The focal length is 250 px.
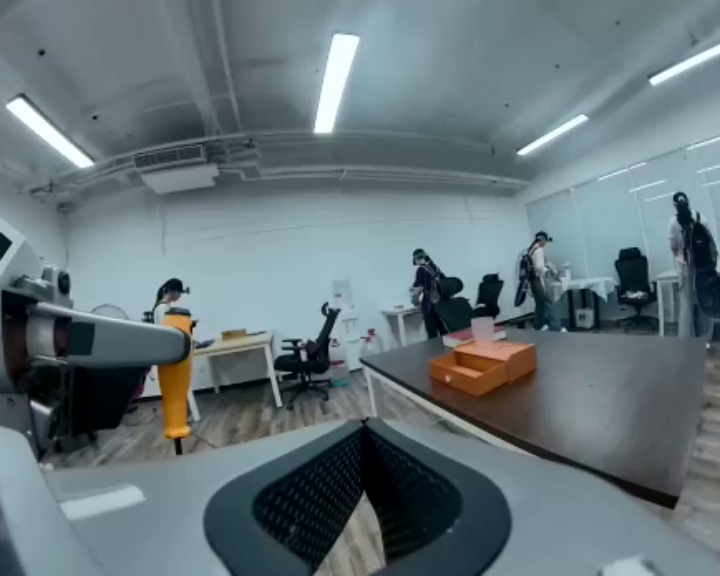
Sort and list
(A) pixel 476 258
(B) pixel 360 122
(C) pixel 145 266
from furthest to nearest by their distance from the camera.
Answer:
(A) pixel 476 258 > (B) pixel 360 122 > (C) pixel 145 266

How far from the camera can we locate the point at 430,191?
13.268ft

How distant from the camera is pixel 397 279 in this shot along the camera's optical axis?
3.74 m

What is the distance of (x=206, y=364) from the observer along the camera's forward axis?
298.9 cm

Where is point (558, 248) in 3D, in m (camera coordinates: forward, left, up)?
(3.691, -3.494, 0.731)

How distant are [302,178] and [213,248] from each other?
1.62 m

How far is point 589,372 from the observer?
1.693ft

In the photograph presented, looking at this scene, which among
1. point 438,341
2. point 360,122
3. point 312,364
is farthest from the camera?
point 360,122

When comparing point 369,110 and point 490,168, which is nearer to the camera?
point 369,110

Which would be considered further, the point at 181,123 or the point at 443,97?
the point at 443,97

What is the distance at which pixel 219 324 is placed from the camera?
3.12 metres

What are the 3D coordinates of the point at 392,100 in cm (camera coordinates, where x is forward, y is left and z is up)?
(309.2, -43.7, 267.8)

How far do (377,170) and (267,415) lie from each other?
3235 millimetres

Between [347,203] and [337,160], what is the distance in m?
0.66

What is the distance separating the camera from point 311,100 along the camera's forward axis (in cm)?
277.5

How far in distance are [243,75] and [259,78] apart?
190 mm

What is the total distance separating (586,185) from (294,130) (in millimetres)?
4373

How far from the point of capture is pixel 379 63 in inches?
95.64

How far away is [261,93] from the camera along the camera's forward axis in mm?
2493

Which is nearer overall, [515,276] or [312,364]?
[312,364]

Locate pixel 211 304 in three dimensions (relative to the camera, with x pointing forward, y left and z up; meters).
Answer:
(3.110, 2.000, -0.213)

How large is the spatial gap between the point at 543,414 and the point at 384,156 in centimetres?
403.7

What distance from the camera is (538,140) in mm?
2731
